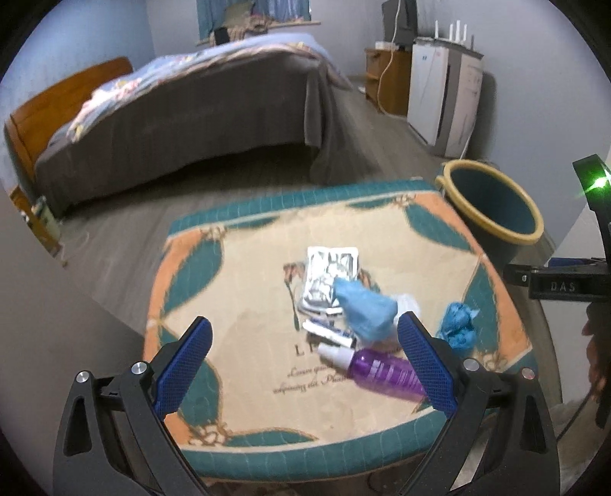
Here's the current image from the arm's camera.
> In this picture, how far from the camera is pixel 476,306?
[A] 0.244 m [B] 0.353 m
A
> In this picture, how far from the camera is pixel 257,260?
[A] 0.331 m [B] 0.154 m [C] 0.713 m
A
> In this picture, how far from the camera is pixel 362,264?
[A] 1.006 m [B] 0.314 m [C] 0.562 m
B
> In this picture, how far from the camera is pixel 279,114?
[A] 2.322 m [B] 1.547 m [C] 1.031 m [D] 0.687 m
D
